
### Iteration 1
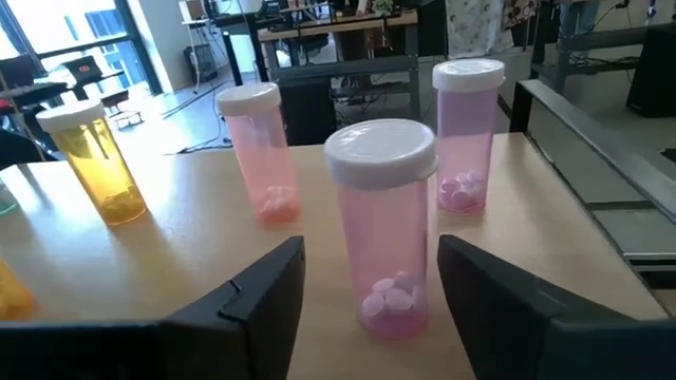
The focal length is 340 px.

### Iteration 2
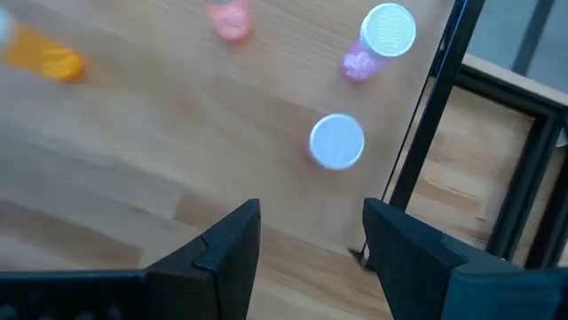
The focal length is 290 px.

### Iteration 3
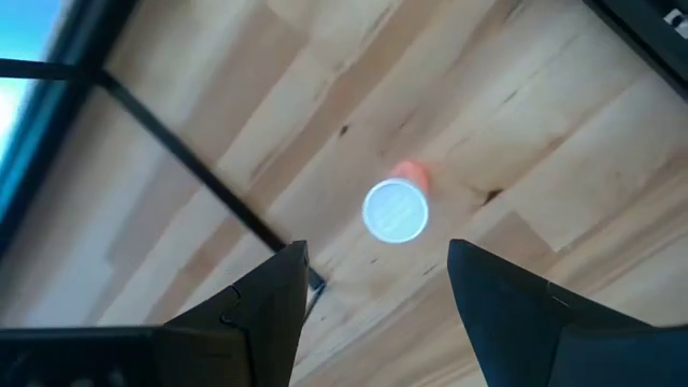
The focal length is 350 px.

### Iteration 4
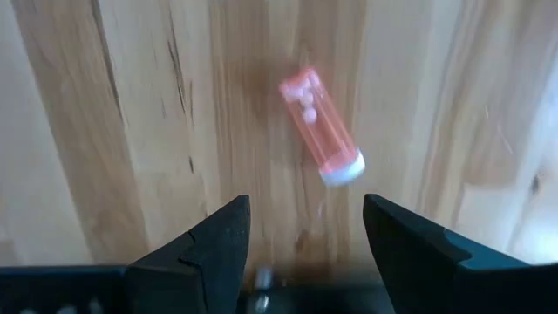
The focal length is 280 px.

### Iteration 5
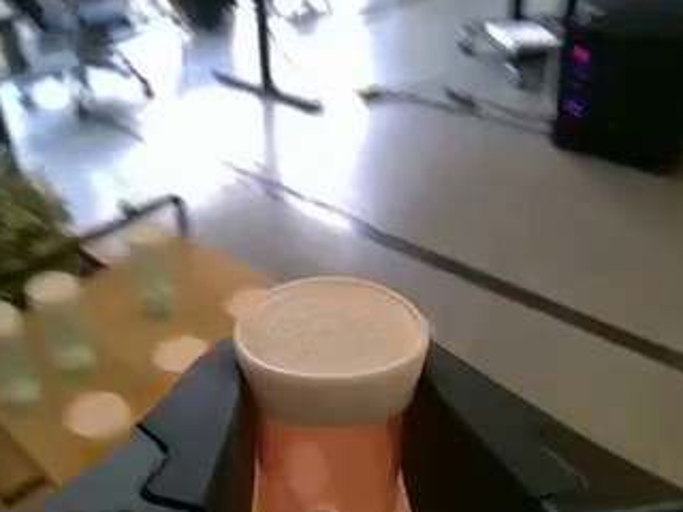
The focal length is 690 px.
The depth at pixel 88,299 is 47.3 cm.
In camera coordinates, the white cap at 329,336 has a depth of 9.1 cm.
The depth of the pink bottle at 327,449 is 9.0 cm.
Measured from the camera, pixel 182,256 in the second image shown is 6.3 cm away.
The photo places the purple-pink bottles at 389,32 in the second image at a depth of 14.0 cm.
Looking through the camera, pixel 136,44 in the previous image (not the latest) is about 15.3 cm away.
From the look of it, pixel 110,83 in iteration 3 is 23.4 cm from the camera.
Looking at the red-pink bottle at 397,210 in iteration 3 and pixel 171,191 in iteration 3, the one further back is pixel 171,191 in iteration 3.
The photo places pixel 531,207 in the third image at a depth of 18.8 cm.
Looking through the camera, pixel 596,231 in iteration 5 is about 237.3 cm away.
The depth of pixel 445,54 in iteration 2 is 17.4 cm.
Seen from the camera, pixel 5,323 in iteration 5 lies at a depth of 35.9 cm.
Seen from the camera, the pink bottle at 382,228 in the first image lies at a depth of 8.4 cm.
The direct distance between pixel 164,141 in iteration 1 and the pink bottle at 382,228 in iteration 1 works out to 362.1 cm.
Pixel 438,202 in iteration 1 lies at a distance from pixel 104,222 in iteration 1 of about 18.7 cm.
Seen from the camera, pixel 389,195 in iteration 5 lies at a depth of 260.7 cm.
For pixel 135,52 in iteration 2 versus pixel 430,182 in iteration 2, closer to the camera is pixel 135,52 in iteration 2.
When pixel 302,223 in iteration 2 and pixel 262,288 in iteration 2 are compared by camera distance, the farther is pixel 262,288 in iteration 2.
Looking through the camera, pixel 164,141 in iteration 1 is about 323.4 cm away.
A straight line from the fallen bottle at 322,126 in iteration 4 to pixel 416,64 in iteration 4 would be 6.4 cm long.
